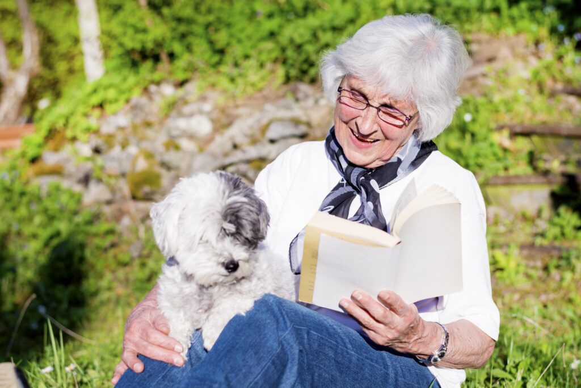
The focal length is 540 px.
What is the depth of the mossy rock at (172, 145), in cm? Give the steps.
Edges: (163, 146), (179, 145)
Real span ≈ 19.3 cm
Span in the image = √((179 − 163)² + (146 − 145)²) = 16 px
Depth = focal length × real span ÷ span in the image = 540 × 19.3 ÷ 16 = 651.4 cm
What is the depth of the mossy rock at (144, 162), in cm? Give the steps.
Edges: (131, 162), (157, 162)
Real span ≈ 30.3 cm
Span in the image = 157 − 131 = 26 px
Depth = focal length × real span ÷ span in the image = 540 × 30.3 ÷ 26 = 629.3 cm
